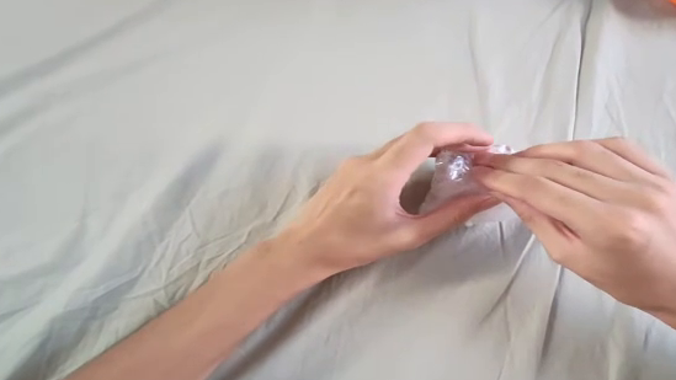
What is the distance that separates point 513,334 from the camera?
241mm

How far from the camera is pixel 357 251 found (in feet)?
0.741

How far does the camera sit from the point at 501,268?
0.255 m

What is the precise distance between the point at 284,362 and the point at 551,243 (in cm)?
19.6

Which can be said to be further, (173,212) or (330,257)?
(173,212)

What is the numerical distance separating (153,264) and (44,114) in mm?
187

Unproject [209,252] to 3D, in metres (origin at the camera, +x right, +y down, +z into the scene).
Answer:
(-0.087, 0.059, 0.298)

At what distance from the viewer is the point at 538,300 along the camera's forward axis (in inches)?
9.61

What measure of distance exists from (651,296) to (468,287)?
113mm

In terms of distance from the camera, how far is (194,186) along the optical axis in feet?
1.048

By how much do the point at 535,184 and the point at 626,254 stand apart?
0.058 m

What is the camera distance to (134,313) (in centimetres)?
29.2

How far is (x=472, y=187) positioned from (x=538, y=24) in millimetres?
239

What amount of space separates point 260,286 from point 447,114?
21.5cm

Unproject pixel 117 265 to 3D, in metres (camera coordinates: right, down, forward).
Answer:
(-0.146, 0.069, 0.302)

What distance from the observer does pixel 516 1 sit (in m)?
0.333

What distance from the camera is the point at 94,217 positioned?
0.321 metres

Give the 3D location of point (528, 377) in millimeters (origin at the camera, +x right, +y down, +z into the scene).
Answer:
(123, 162, 230)

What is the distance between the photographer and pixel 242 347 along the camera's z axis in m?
0.271
